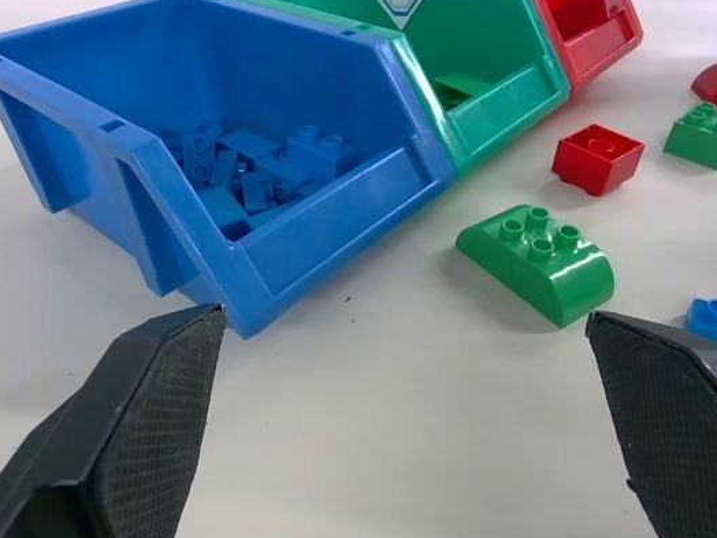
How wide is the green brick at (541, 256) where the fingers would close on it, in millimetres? roughly 35 millimetres
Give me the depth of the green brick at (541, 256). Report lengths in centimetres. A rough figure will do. The depth is 21 centimetres.
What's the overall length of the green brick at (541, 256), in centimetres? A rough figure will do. It's about 6 centimetres long.
